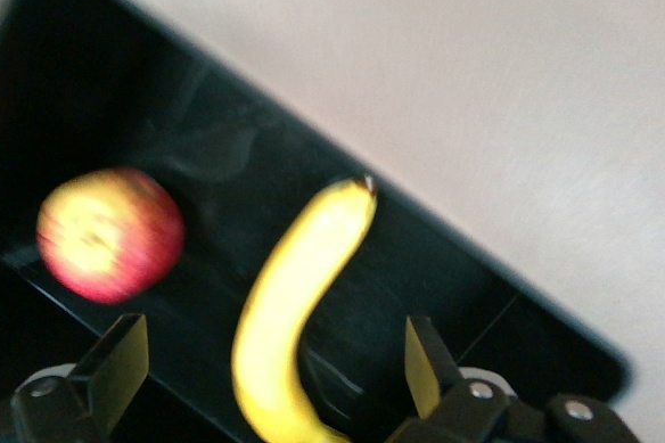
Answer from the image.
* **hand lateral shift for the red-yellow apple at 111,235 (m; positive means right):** -0.095
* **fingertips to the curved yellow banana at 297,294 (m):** 0.089
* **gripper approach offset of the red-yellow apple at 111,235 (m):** 0.077
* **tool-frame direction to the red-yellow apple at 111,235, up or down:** up
